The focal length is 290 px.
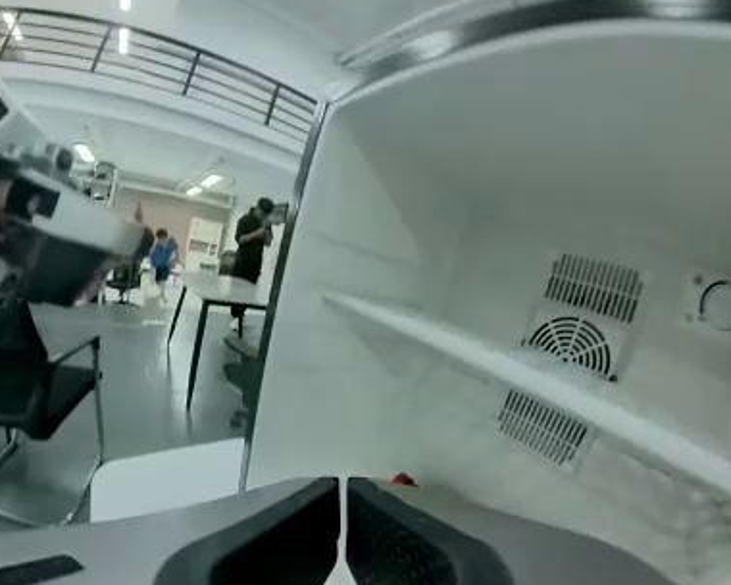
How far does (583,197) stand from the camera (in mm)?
222

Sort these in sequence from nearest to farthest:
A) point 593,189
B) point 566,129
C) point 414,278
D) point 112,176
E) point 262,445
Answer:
1. point 566,129
2. point 593,189
3. point 262,445
4. point 414,278
5. point 112,176

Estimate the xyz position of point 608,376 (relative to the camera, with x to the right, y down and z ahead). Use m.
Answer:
(0.235, 0.071, 0.228)

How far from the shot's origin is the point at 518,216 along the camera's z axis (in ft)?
1.02

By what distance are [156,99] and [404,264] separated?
4.50 metres

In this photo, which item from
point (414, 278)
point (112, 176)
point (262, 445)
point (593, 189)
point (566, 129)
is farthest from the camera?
point (112, 176)

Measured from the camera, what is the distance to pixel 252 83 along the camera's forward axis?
3.96 metres

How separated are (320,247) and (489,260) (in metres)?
0.21

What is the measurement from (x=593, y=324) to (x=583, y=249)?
0.254ft

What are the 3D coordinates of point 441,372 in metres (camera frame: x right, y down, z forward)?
(0.103, 0.105, 0.373)

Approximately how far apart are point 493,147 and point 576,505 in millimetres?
351

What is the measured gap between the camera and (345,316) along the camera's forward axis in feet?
0.99

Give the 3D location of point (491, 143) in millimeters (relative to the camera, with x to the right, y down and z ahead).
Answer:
(98, -118, 212)

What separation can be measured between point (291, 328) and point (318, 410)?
4.36 inches

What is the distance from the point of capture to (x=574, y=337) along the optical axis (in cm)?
26.2

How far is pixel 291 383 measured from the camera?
281 millimetres

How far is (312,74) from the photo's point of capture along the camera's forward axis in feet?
15.08

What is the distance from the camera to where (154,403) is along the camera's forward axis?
1.70 metres

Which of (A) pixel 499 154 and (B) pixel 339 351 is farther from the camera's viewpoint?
(B) pixel 339 351

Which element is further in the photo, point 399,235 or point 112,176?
point 112,176

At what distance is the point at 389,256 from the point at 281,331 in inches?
5.63

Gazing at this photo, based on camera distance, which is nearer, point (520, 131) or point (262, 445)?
point (520, 131)

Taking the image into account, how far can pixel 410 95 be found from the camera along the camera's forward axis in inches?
7.54
